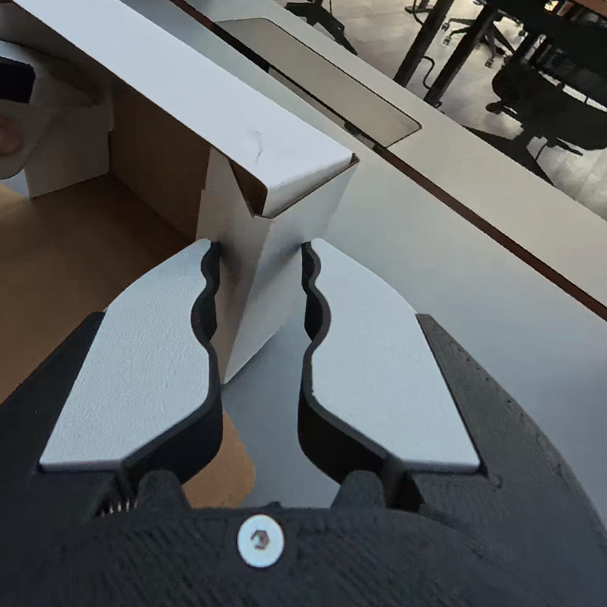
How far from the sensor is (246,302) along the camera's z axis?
0.137 meters

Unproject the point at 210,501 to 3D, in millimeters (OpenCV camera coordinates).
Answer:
(-39, 78, 162)

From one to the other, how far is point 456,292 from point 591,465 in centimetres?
12.1

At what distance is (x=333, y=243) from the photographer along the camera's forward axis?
0.281 meters

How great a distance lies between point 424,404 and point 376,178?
0.305m

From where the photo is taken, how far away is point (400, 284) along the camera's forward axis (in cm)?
28.1

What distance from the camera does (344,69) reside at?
0.468 metres

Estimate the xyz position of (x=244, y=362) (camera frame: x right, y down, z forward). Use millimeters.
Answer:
(-29, 27, 186)

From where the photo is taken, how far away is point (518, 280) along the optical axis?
0.335 metres

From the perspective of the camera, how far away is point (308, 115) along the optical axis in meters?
0.373

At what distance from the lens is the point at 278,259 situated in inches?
5.25

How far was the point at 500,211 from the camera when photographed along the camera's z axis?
15.46 inches

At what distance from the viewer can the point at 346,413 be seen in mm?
74

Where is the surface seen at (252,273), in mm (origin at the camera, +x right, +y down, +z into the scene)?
(-18, -10, 127)
